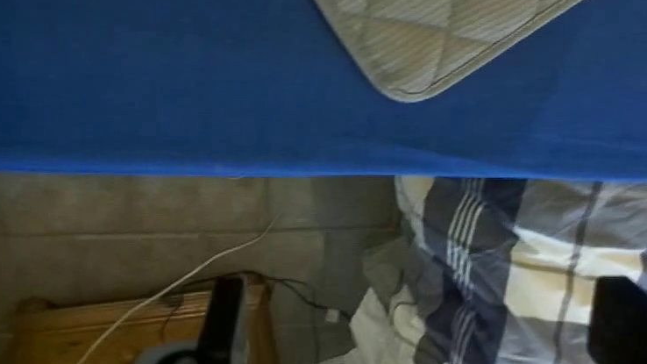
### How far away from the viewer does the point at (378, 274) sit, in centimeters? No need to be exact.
~122 centimeters

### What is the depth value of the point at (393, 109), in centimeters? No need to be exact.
~44 centimeters

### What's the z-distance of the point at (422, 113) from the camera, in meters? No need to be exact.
~0.45 meters

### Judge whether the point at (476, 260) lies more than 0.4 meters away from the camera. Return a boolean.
True

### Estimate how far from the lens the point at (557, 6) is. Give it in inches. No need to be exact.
~17 inches

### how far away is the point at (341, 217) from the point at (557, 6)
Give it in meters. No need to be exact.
~1.17 meters

